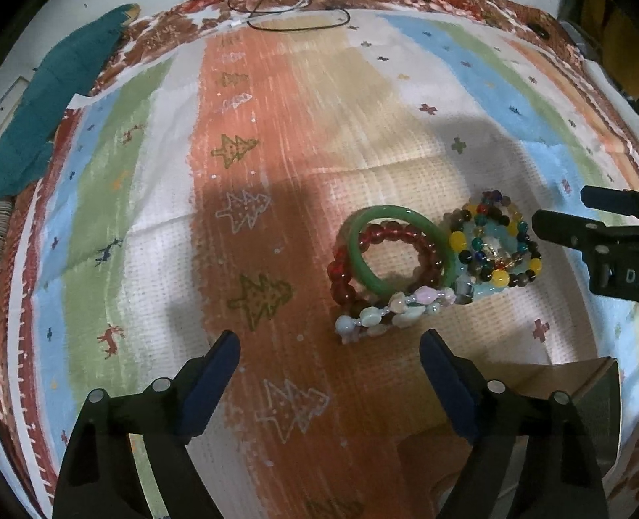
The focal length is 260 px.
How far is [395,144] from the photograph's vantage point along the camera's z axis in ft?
0.640

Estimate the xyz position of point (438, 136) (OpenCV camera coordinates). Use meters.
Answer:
(0.106, -0.112, 0.197)

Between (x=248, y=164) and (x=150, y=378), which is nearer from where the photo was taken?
(x=150, y=378)

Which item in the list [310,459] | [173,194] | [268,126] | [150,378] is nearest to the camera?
[310,459]

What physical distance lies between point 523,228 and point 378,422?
175 millimetres

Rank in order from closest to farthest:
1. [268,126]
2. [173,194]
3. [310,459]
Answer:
[310,459] < [173,194] < [268,126]

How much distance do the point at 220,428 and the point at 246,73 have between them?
347 millimetres

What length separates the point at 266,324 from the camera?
0.148 meters

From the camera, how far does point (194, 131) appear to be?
21.0 centimetres

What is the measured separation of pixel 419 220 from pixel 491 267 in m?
0.061

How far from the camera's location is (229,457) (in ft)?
0.382

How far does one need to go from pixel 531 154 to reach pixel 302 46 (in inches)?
12.29

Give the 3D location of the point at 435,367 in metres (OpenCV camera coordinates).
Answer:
(0.046, 0.043, 0.090)

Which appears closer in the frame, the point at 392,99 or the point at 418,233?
the point at 418,233

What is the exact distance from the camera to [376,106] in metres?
0.212

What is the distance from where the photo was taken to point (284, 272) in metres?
0.161

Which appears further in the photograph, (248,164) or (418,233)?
(248,164)

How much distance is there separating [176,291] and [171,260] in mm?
24

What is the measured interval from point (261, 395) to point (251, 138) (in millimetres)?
198

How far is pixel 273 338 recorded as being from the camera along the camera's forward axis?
145 millimetres

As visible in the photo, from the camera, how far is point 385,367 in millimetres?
139

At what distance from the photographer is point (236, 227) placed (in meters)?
0.173

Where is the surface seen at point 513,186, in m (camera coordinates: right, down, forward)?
(0.172, -0.066, 0.176)
